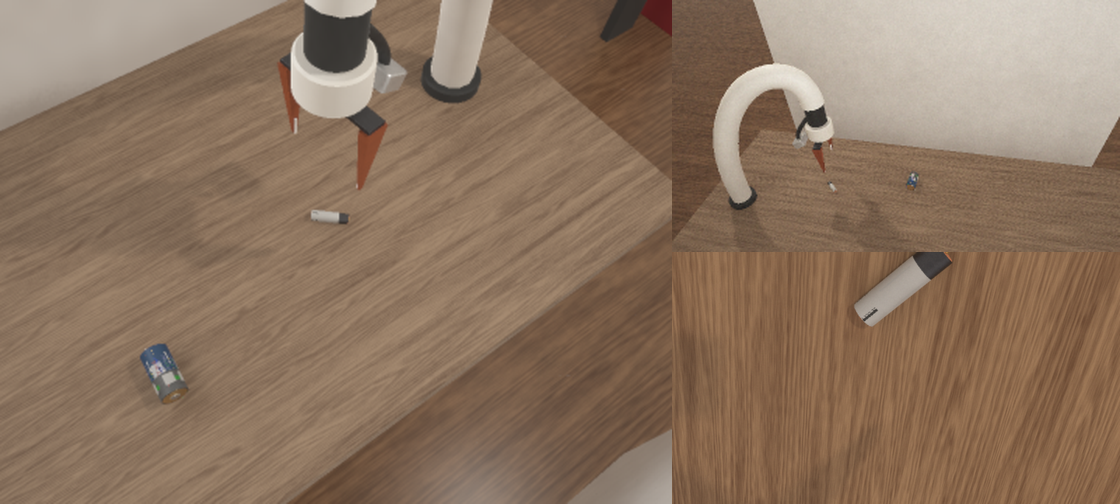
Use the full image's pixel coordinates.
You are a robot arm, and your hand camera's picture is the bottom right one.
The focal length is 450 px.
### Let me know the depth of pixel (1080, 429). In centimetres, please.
25.8cm or so.

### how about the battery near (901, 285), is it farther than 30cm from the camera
Nope

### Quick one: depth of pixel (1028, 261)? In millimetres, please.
I'd estimate 216mm.

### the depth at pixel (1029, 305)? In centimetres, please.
Estimated at 22.6cm.

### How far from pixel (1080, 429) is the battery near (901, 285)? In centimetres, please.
It's about 13.6cm.

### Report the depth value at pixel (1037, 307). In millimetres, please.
That's 226mm.

